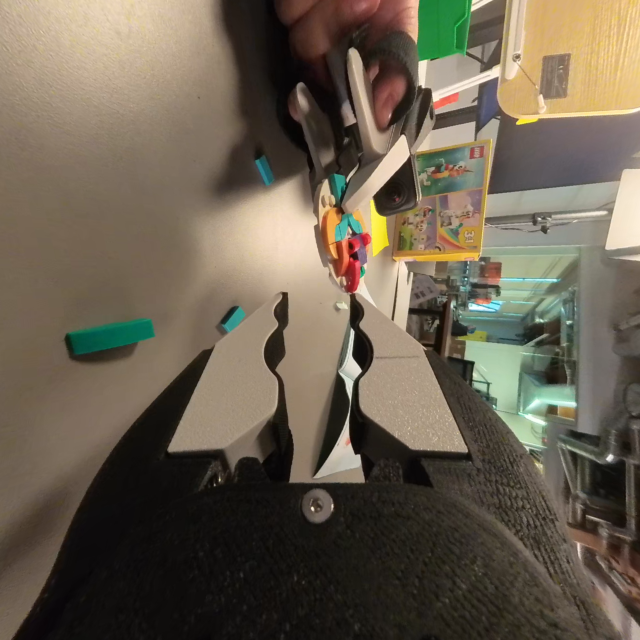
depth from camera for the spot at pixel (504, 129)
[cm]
158.0
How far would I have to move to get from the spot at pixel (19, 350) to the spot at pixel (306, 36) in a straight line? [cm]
20.2
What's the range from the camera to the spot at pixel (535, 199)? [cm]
408.7
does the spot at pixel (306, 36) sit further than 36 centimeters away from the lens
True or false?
false
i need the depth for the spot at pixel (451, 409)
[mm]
73
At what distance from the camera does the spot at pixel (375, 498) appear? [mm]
51
